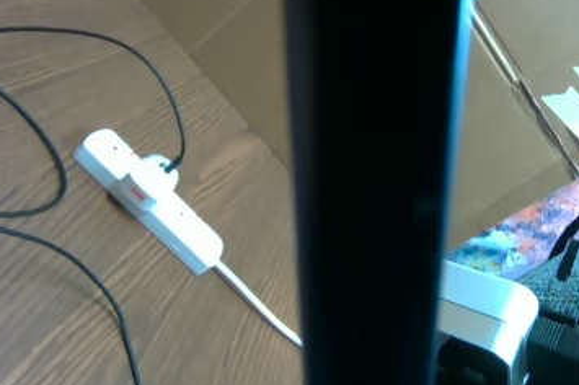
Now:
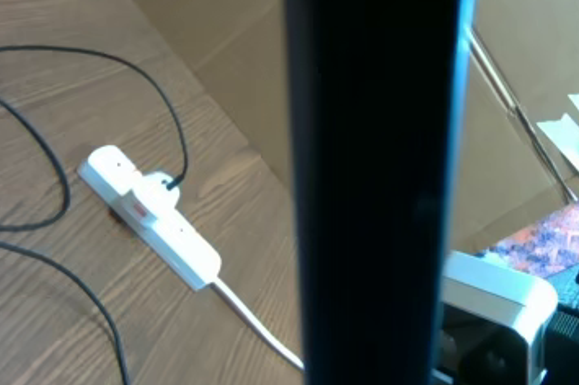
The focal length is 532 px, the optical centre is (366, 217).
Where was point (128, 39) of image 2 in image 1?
[121, 22]
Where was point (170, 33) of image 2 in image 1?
[165, 15]
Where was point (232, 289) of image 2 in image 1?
[235, 273]
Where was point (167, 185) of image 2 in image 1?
[164, 168]
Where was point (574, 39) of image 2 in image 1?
out of view
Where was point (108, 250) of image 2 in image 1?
[107, 235]
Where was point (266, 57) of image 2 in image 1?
[263, 37]
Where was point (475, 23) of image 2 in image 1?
out of view
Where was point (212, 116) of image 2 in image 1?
[211, 99]
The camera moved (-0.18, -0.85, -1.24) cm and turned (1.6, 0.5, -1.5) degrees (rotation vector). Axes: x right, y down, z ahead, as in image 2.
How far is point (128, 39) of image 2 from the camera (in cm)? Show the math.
In image 1: (121, 22)
Lens distortion: small
Without the rotation = (121, 22) rotated by (-1.6, -0.5, 1.5) degrees = (123, 32)
Disparity in y = 32 − 39 = -7 px, too small to triangulate
Depth by eye ≈ 82.5 cm
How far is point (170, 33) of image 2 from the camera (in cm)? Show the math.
In image 1: (165, 15)
Lens distortion: small
Without the rotation = (165, 15) rotated by (-1.6, -0.5, 1.5) degrees = (167, 26)
Disparity in y = 26 − 33 = -7 px, too small to triangulate
Depth by eye ≈ 92.8 cm
